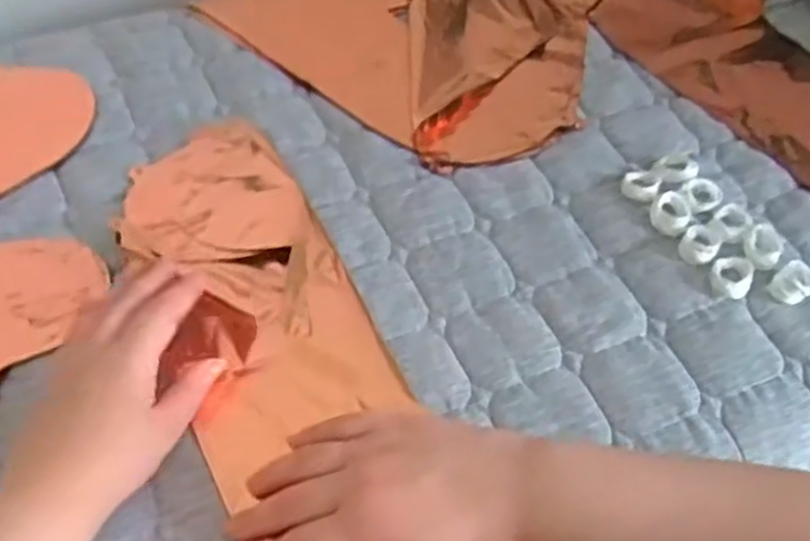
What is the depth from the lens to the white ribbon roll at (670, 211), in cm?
57.1
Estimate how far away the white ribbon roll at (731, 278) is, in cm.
54.3
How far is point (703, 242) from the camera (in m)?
0.55
